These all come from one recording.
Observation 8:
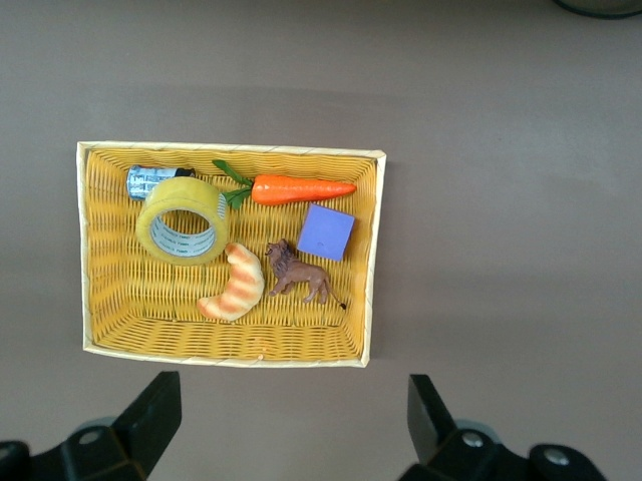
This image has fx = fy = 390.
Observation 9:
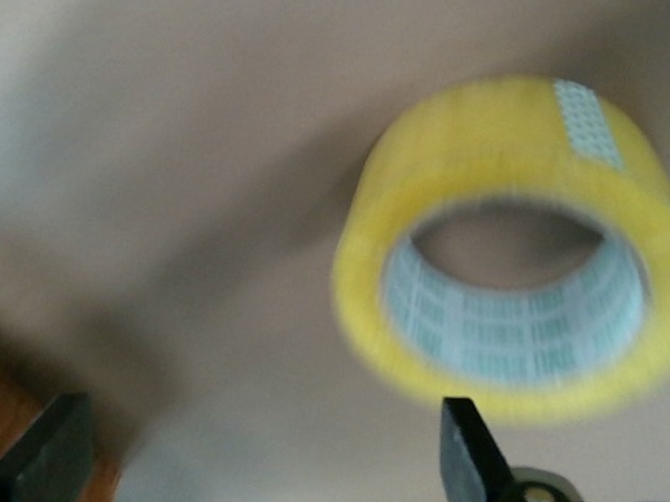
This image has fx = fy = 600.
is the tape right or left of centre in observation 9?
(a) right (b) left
(a) right
